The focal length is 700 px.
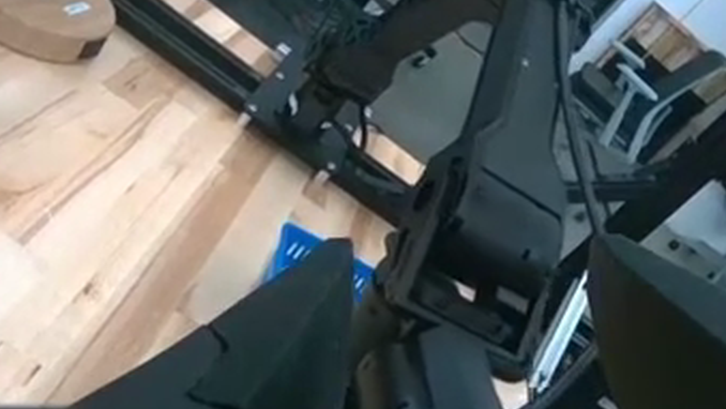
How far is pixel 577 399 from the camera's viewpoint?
35.18 inches

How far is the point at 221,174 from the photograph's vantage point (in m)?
0.70

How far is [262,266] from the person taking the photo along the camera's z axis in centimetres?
64.1

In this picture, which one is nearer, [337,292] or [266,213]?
[337,292]

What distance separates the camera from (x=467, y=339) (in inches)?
13.28

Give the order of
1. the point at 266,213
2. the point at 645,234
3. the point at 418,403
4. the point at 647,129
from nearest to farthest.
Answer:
the point at 418,403
the point at 266,213
the point at 645,234
the point at 647,129

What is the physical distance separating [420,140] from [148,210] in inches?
107.51

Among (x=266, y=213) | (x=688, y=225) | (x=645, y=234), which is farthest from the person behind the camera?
(x=688, y=225)

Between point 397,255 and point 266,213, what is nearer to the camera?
point 397,255

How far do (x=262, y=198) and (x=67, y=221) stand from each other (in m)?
0.21

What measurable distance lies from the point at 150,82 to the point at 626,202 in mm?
537

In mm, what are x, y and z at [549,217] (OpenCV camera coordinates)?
(95, 6, 349)

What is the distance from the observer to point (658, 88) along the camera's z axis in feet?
12.99

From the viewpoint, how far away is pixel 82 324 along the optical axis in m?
0.49

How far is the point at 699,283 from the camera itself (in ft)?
0.27

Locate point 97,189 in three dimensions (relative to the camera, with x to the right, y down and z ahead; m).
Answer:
(-0.215, -0.013, 0.584)

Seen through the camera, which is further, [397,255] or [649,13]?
[649,13]

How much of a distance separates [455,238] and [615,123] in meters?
3.83

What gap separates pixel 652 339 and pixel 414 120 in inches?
131.55

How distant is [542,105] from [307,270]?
0.32 meters

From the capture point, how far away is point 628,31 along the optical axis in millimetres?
4035

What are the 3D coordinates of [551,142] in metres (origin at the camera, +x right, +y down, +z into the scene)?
(0.104, -0.034, 0.375)

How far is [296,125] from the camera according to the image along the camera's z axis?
0.79m
